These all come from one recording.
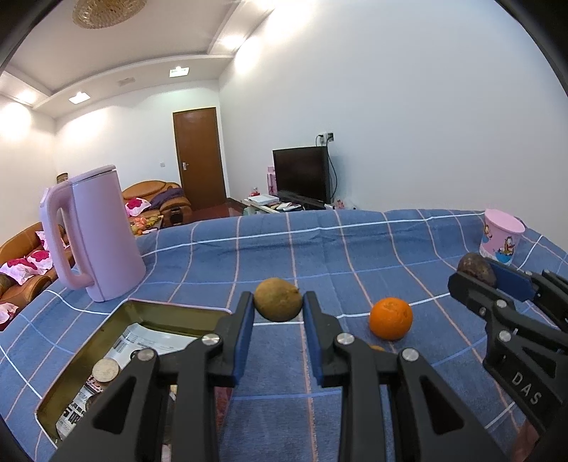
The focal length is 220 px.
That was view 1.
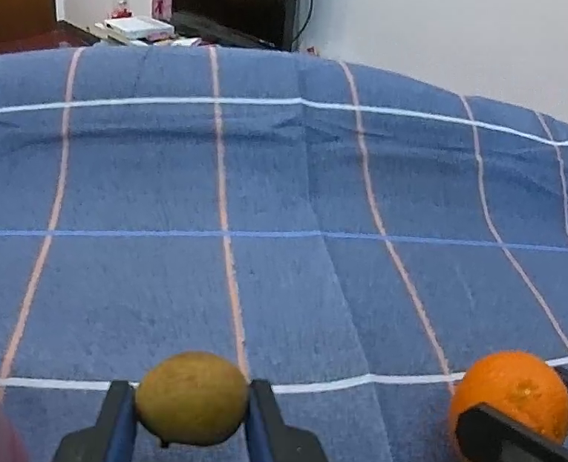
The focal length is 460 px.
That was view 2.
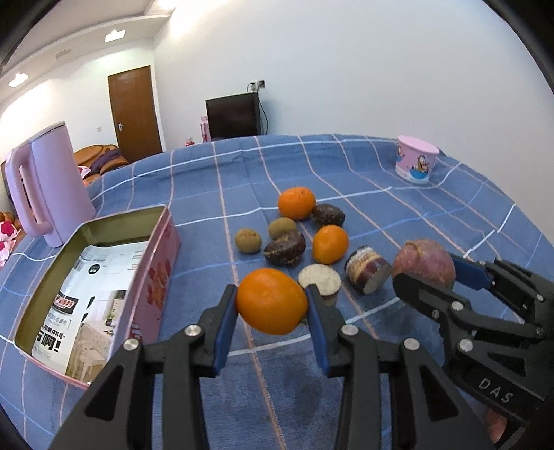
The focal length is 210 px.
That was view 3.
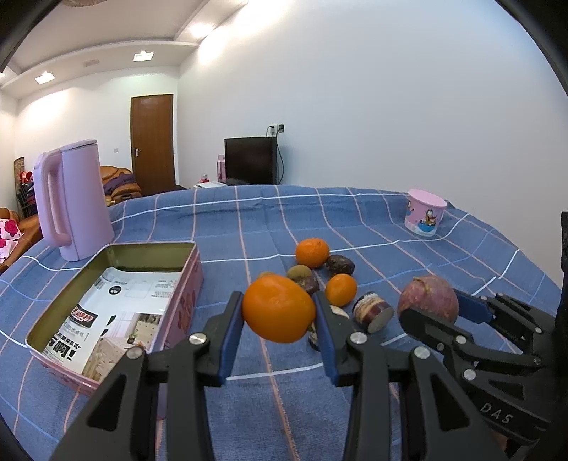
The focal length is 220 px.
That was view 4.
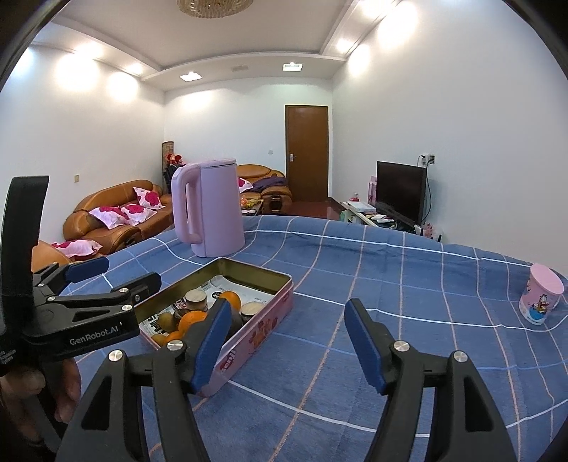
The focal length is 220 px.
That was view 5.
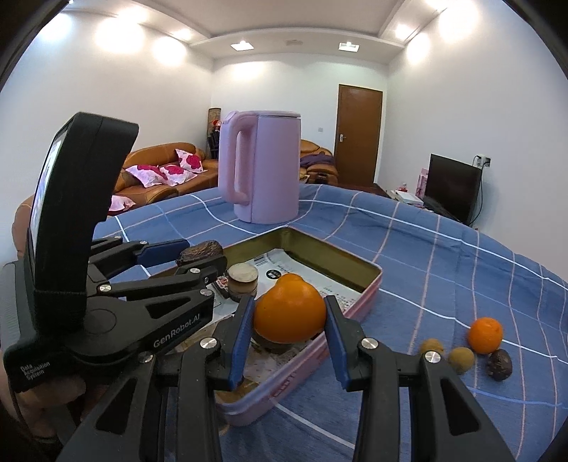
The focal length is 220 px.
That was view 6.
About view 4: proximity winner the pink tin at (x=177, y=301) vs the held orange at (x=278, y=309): The held orange
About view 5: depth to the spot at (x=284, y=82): 355.2 cm
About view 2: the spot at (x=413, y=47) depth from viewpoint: 124.4 cm
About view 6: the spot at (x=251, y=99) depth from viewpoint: 361.6 cm
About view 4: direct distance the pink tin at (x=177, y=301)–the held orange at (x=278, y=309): 11.5 cm
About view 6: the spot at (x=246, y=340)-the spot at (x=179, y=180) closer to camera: The spot at (x=246, y=340)
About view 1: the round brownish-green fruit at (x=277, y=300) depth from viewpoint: 11.1 cm
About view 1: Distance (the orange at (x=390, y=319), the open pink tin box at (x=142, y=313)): 27.6 cm
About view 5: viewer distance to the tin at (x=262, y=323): 24.8 cm
